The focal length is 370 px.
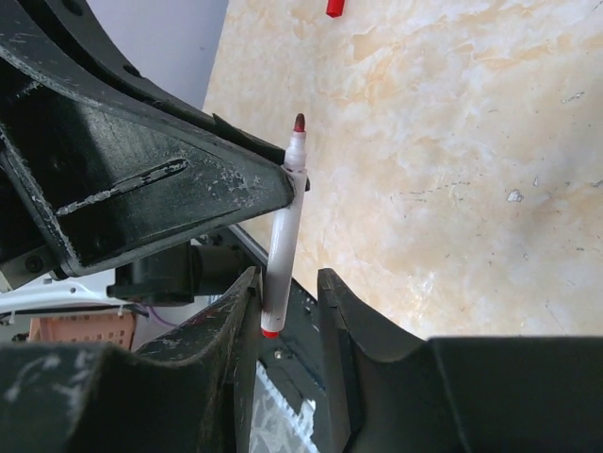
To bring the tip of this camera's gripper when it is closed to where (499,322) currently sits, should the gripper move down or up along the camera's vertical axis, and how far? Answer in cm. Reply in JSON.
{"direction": "down", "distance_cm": 4.0}

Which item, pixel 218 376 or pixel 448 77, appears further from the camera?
pixel 448 77

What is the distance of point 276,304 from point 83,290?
31.1 centimetres

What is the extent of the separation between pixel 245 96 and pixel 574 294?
43.7 cm

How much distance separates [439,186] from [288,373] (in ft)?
0.807

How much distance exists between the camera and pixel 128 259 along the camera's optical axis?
129 millimetres

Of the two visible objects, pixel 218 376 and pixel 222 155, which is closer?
pixel 218 376

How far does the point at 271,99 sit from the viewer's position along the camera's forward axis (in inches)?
17.99

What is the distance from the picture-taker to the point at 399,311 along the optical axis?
29.8 cm

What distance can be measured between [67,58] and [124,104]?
2.6 centimetres

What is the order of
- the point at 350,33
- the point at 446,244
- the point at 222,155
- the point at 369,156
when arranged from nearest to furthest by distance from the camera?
1. the point at 222,155
2. the point at 446,244
3. the point at 369,156
4. the point at 350,33

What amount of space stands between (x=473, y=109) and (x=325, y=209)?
0.530 ft

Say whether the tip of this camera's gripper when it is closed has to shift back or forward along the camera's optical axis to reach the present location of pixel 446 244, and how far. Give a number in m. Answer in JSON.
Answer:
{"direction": "forward", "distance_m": 0.122}

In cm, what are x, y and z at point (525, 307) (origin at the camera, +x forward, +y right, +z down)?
(22.8, 14.0, 4.8)

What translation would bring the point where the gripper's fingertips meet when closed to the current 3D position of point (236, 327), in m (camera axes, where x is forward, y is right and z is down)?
(-0.055, -0.013, 0.005)

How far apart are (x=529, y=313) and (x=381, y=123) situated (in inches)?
7.43

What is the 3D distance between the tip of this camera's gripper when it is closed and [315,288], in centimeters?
23.2

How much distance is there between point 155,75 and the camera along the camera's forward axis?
60.2 cm

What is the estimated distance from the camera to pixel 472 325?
0.829 feet

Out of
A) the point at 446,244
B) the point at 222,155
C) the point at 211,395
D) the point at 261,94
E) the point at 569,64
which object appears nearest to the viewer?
the point at 211,395

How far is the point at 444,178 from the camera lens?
0.903 feet

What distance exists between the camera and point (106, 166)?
0.401 feet

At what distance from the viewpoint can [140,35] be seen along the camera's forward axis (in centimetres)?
56.8

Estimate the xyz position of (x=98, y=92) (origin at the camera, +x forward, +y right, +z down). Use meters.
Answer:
(0.112, -0.062, -0.042)

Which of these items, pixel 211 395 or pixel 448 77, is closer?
pixel 211 395

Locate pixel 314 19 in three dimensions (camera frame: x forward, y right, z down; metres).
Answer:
(0.402, 0.014, -0.230)

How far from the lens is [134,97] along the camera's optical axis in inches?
4.86
